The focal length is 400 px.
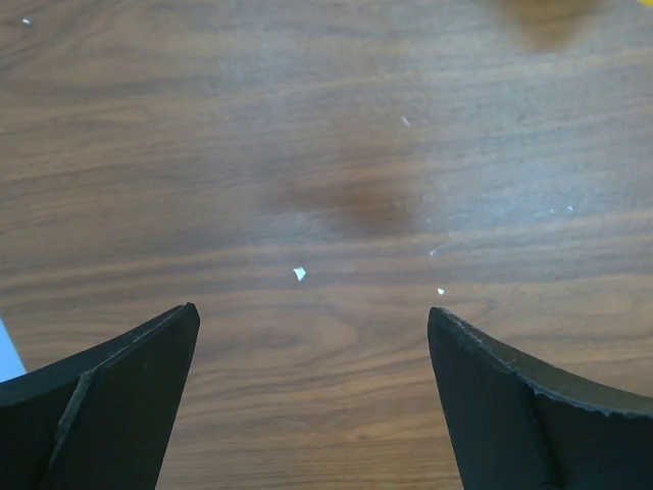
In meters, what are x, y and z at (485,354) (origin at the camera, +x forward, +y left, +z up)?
(0.097, -0.037, -0.026)

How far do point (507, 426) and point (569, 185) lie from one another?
0.180 m

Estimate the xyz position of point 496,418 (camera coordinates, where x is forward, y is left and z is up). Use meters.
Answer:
(0.088, -0.036, -0.038)

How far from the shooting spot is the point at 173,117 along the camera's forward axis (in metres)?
0.223

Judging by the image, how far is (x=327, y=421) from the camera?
0.287 m

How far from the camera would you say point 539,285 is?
0.782 feet

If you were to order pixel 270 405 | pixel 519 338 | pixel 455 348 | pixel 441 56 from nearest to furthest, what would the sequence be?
pixel 455 348 → pixel 441 56 → pixel 519 338 → pixel 270 405

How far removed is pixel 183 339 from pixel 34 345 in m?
0.232

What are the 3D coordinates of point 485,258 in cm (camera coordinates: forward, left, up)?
(23.5, -9.0, -0.6)

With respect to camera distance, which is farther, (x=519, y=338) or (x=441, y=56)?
(x=519, y=338)

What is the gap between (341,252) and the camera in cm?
24.2

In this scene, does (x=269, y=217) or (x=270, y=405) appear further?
(x=270, y=405)

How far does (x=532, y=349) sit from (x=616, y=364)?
0.182 feet

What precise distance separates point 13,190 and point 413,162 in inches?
9.70

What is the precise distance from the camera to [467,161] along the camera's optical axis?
8.56 inches

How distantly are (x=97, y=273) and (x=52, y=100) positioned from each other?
4.23 inches

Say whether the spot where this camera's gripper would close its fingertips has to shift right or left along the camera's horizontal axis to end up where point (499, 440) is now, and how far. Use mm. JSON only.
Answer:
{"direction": "right", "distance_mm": 44}

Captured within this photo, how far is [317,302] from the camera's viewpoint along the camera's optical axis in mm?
255

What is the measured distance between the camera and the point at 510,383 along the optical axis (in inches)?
3.19

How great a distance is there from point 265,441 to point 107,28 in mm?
287

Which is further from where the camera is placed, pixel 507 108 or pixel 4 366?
pixel 4 366

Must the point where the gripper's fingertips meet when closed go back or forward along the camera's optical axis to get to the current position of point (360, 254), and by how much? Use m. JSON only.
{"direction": "forward", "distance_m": 0.093}

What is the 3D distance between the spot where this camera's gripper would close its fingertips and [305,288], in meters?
0.105

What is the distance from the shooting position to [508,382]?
0.082 metres

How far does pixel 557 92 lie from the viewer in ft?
0.663

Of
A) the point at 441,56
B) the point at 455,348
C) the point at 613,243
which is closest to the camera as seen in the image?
the point at 455,348

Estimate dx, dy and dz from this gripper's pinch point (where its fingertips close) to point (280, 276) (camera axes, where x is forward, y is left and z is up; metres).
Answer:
(0.103, 0.025, 0.007)
